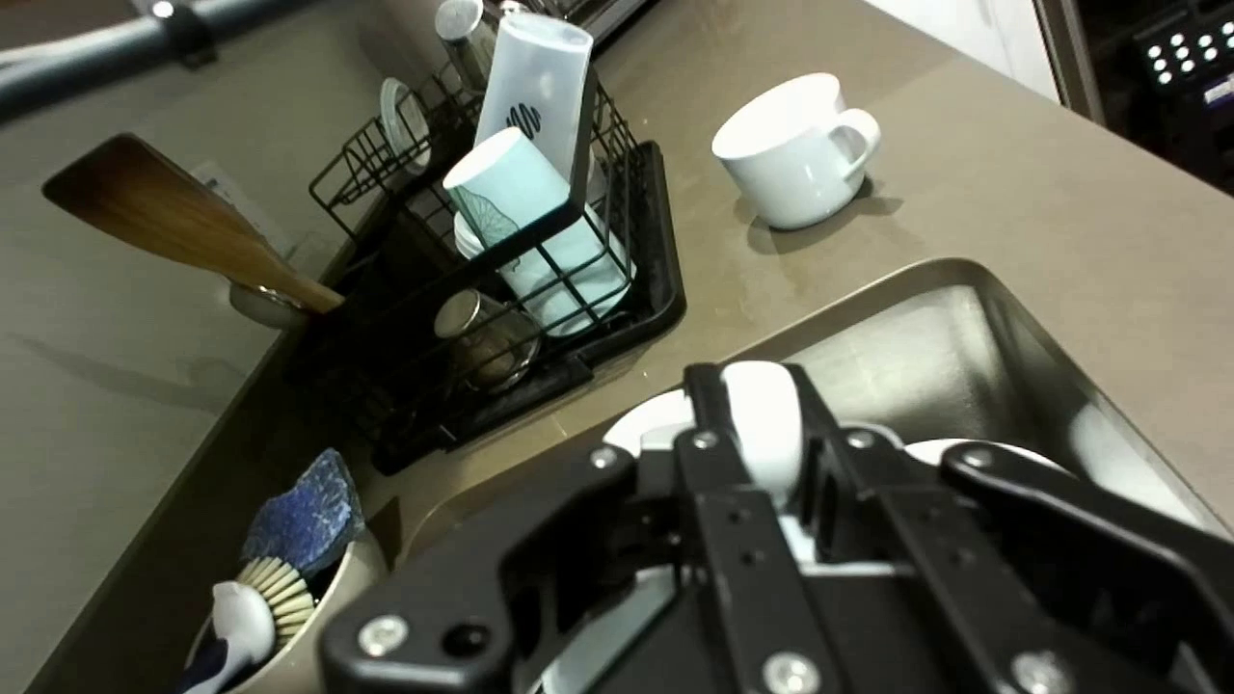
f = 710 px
[request] Which vertical edge of the picture, right or left, is furthest from the white handle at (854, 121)?
[reply] left
[request] Which side edge of the image is the black dish rack at (374, 364) close to, left or right?
[reply] left
[request] If a spotlight crossed the photo starting at the left edge, would it light the white handle before or after lighting the centre?
[reply] after
